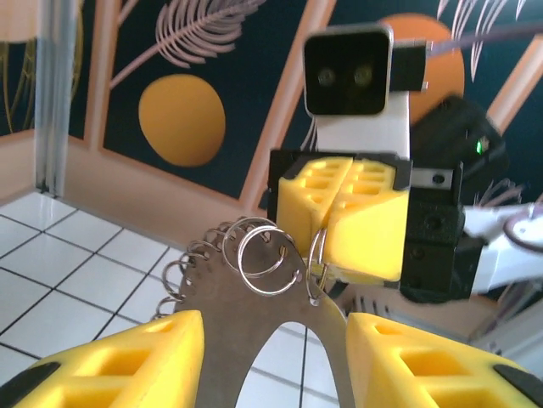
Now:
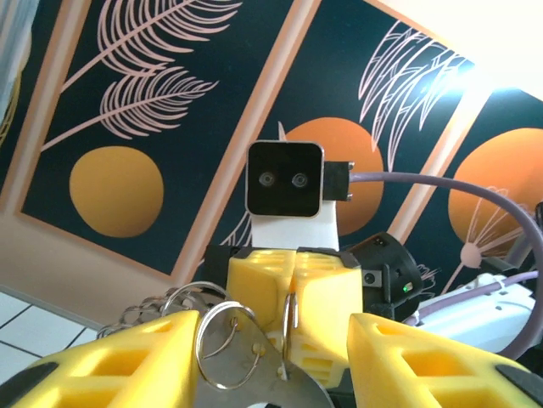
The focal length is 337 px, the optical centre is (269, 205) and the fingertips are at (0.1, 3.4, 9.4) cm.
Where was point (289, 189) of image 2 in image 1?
[351, 86]
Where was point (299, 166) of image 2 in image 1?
[362, 58]
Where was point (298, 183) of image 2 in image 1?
[361, 77]
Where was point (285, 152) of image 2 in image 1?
[345, 45]
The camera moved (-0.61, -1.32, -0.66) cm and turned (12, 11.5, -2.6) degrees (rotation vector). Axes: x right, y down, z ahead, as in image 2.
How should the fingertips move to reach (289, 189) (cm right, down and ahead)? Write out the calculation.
Match in image 1: (351, 86)
Lens distortion: small
With the camera's turn undone = (351, 86) rotated by (-12, -11.5, 2.6) degrees = (283, 165)
Disparity in y = 165 - 189 = -24 px
Pixels from centre = 165 - 205 = -40 px
Depth = (focal length * move down - pixels from centre * move ahead) / disparity = (337 * (-1.32) - (-40) * (-0.66)) / (-24) = (-444.84 - 26.4) / (-24) = -471.24 / (-24) = 19.6 cm
Right of the camera = (x - centre x) * depth / focal length = (289 - 269) * 19.6 / 337 = 1.2 cm
Down from the camera = (y - centre y) * depth / focal length = (189 - 205) * 19.6 / 337 = -0.9 cm
From the fingertips = (right, down, depth) - fingertips = (1.2, -0.9, 19.6) - (0.1, 3.4, 9.4) = (1.1, -4.3, 10.2) cm
Is that point where the fingertips would close? no
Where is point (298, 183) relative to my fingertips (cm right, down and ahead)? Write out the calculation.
Match in image 1: (361, 77)
Lens distortion: small
With the camera's turn undone = (361, 77) rotated by (-12, -11.5, 2.6) degrees = (292, 158)
Disparity in y = 158 - 183 = -25 px
Pixels from centre = 158 - 205 = -47 px
Depth = (focal length * move down - pixels from centre * move ahead) / disparity = (337 * (-1.32) - (-47) * (-0.66)) / (-25) = (-444.84 - 31.02) / (-25) = -475.86 / (-25) = 19.0 cm
Right of the camera = (x - centre x) * depth / focal length = (298 - 269) * 19.0 / 337 = 1.6 cm
Down from the camera = (y - centre y) * depth / focal length = (183 - 205) * 19.0 / 337 = -1.2 cm
From the fingertips = (right, down, depth) - fingertips = (1.6, -1.2, 19.0) - (0.1, 3.4, 9.4) = (1.5, -4.6, 9.6) cm
Is that point where the fingertips would close? no
